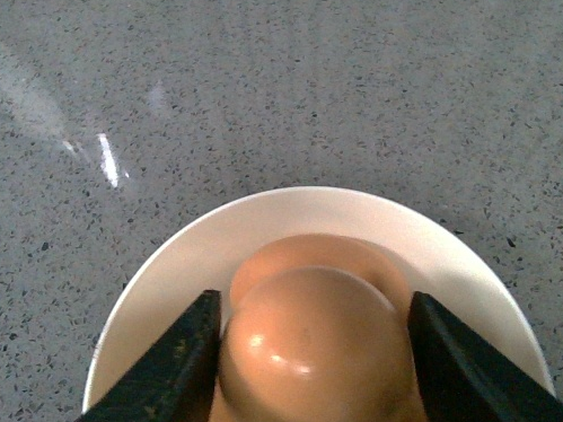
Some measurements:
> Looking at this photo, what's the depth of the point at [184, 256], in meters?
0.137 meters
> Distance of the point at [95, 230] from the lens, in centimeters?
20.0 centimeters
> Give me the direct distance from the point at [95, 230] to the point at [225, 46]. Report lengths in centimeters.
13.7 centimeters
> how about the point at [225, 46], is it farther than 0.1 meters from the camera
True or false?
True
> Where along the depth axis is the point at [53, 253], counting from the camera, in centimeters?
19.5 centimeters
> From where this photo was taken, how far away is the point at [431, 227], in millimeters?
132 millimeters
